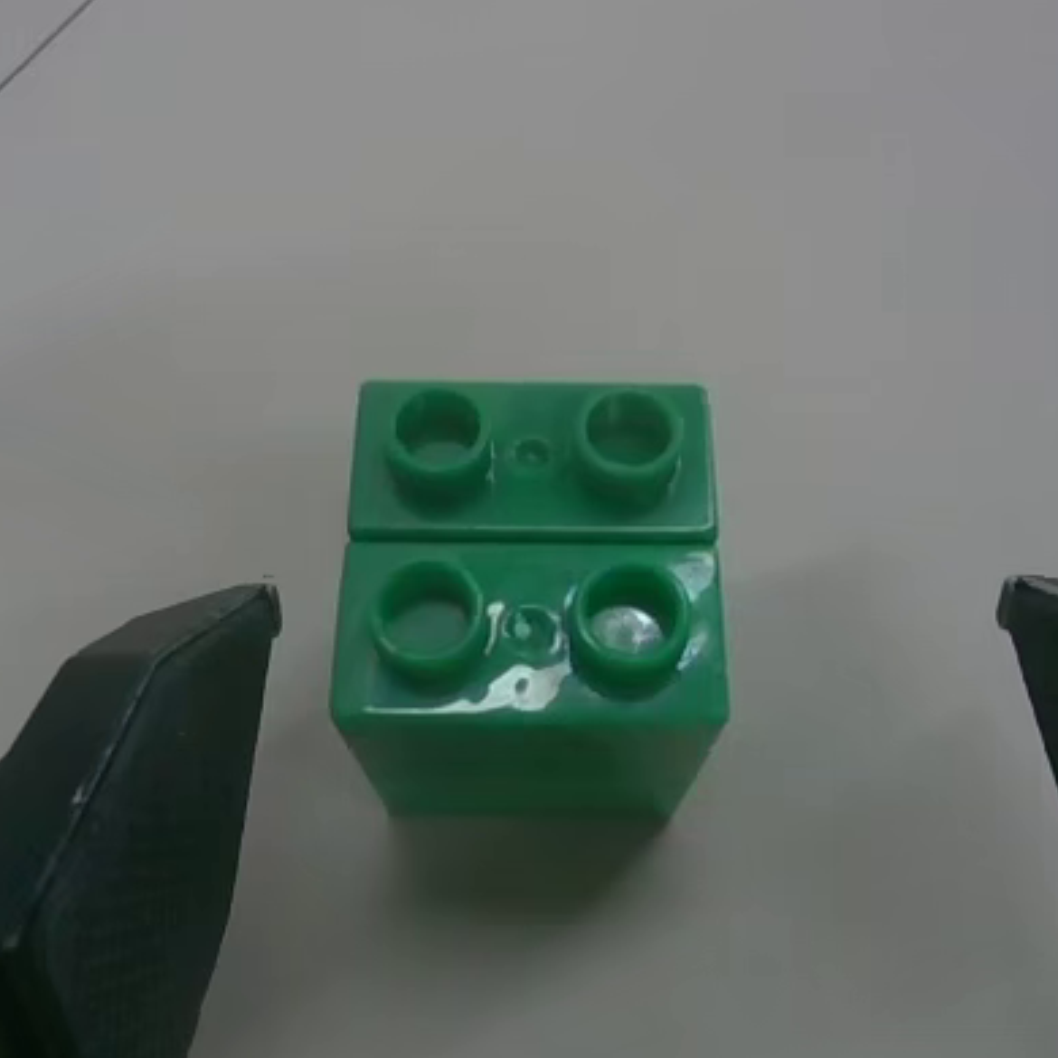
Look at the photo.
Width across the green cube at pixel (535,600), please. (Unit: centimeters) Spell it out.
three centimetres
